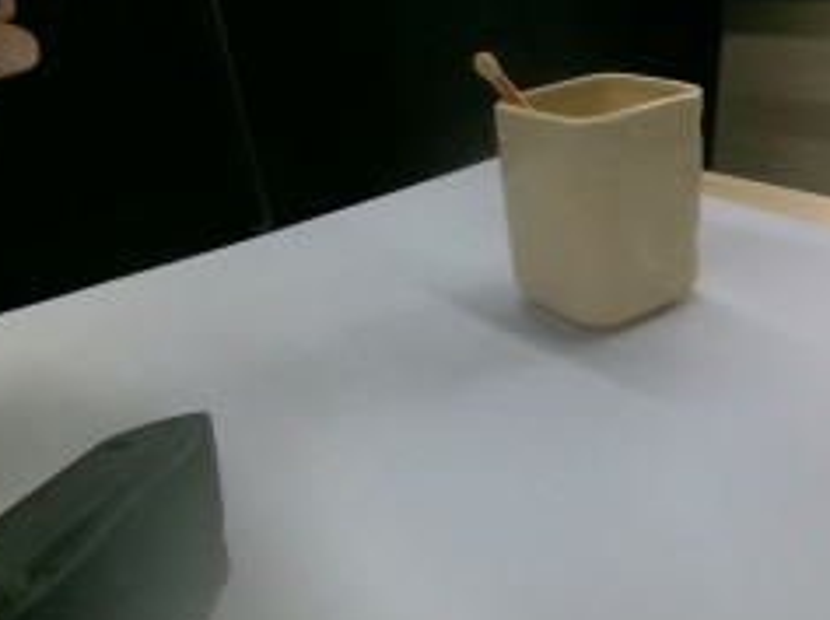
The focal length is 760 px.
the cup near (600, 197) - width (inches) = 3.9
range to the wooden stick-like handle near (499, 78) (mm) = 377
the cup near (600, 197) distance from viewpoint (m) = 0.351
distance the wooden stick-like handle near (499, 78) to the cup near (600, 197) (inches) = 3.4
